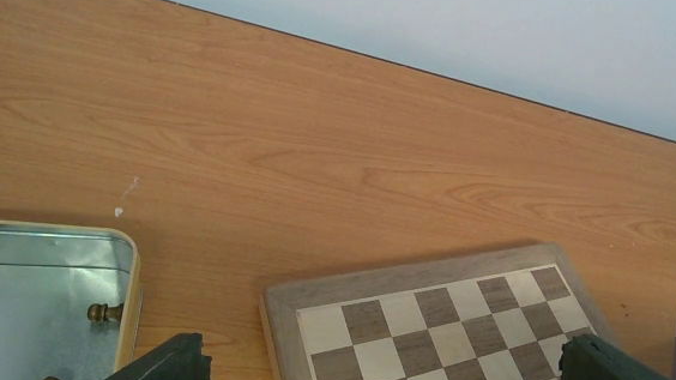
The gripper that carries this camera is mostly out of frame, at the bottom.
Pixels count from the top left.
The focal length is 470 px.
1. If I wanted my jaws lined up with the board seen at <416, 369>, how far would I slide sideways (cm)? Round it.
2 cm to the right.
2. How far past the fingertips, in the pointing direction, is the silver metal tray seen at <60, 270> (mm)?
About 184 mm.
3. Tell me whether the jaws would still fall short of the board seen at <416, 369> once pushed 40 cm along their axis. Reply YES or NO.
NO.
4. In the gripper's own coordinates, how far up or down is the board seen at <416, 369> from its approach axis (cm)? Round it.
18 cm down.
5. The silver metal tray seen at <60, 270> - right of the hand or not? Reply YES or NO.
NO.
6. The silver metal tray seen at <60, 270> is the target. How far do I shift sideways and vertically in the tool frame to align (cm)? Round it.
21 cm to the left / 10 cm down.
